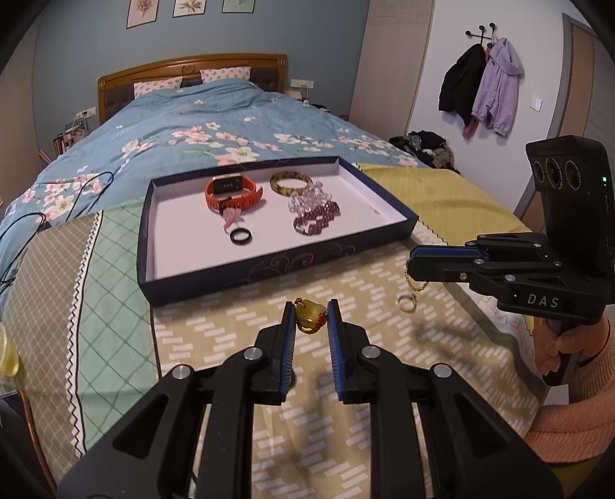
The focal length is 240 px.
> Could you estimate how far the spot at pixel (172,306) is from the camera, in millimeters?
about 168 mm
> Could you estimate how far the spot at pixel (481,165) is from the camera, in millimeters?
about 1297 mm
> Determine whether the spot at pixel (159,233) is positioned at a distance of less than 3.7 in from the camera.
no
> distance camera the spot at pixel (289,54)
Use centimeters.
about 174.9 cm
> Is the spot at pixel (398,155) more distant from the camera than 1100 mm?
no
